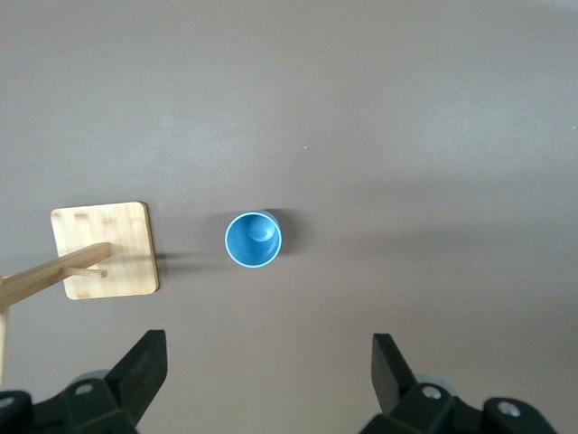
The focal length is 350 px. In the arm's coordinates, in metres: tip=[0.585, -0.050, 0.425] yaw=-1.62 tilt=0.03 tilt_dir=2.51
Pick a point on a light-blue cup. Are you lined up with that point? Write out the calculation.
Light-blue cup: at (254, 240)
Going straight down, the gripper lands at: (290, 228)
Offset right in the image ≈ -0.059 m
Offset up in the image ≈ -0.015 m
Image right, in the arm's axes = (cos(yaw), sin(yaw)) = (cos(-1.62), sin(-1.62)) = (-0.049, -0.999)
Image up, in the arm's axes = (-sin(yaw), cos(yaw)) = (0.999, -0.049)
Move = offset right × image right + offset up × image up = -0.059 × (-0.049, -0.999) + (-0.015) × (0.999, -0.049) = (-0.012, 0.060) m
New position = tip + move = (0.585, -0.050) + (-0.012, 0.060) = (0.573, 0.010) m
Distance to move = √((-0.012)² + 0.060²) = 0.061 m
Lined up (within 0.02 m)? 0.061 ≥ 0.02, so no
